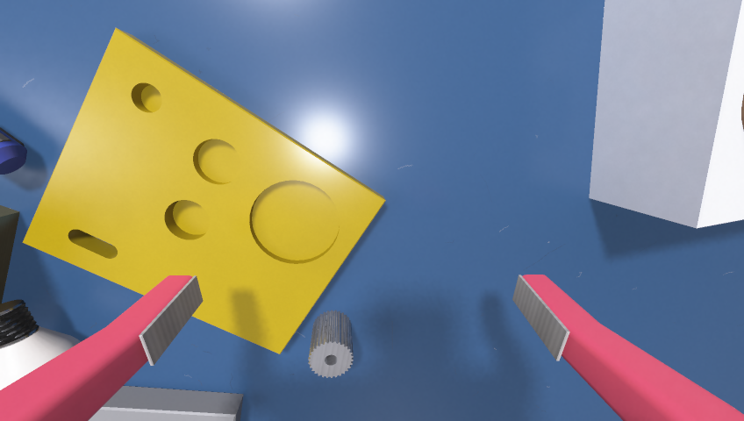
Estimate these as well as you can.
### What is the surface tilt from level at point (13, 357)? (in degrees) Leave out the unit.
46

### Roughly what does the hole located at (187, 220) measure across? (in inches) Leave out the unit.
0.7

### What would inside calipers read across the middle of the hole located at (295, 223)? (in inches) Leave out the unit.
1.5

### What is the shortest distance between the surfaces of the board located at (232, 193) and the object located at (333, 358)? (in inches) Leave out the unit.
0.3

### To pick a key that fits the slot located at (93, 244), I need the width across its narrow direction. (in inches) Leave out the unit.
0.3

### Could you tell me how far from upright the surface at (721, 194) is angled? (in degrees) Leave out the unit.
90

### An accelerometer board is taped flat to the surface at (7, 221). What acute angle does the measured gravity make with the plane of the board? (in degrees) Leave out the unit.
0

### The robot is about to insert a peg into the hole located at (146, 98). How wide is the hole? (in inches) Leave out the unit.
0.4

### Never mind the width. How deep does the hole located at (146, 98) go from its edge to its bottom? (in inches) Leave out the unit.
0.2

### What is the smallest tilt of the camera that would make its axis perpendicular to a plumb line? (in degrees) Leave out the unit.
73

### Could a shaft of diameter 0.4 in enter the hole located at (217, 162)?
Yes

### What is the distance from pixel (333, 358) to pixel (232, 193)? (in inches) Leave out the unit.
3.4

